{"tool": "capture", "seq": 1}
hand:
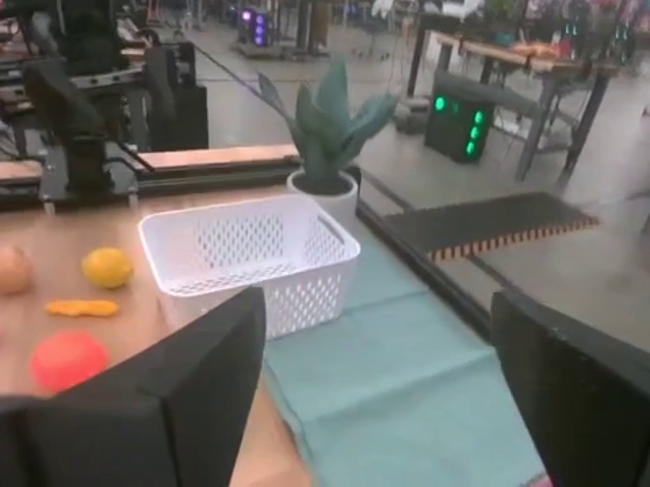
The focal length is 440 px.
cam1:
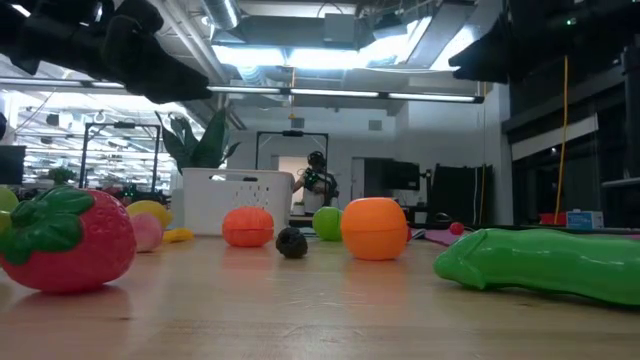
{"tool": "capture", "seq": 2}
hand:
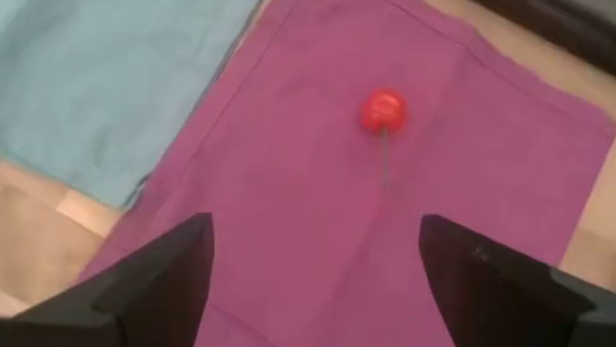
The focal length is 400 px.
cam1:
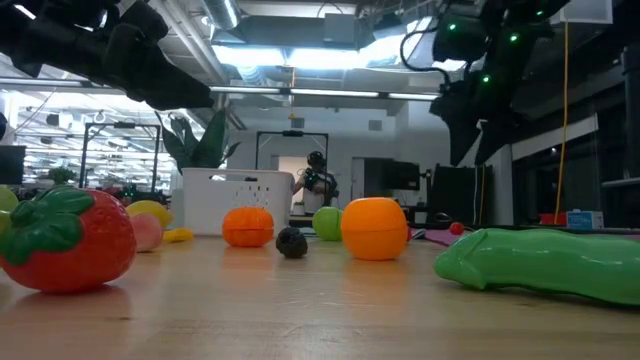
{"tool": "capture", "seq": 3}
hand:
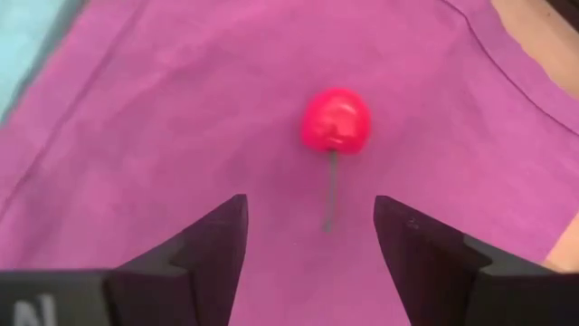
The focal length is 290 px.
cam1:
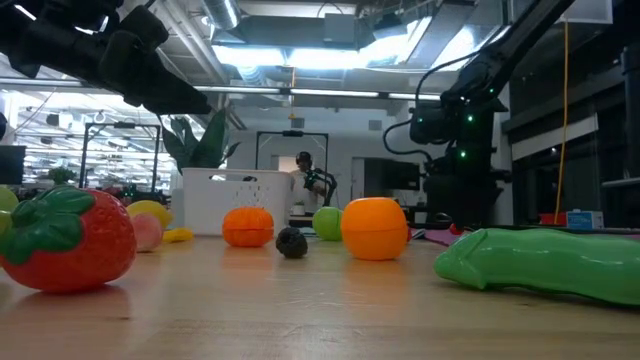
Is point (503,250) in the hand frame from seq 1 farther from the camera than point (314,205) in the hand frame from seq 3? Yep.
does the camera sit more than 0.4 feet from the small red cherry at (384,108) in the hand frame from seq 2 Yep.
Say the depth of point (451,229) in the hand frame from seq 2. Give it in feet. Approximately 0.3 feet.
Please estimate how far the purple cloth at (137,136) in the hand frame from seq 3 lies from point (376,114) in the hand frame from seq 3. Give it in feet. Approximately 0.3 feet.
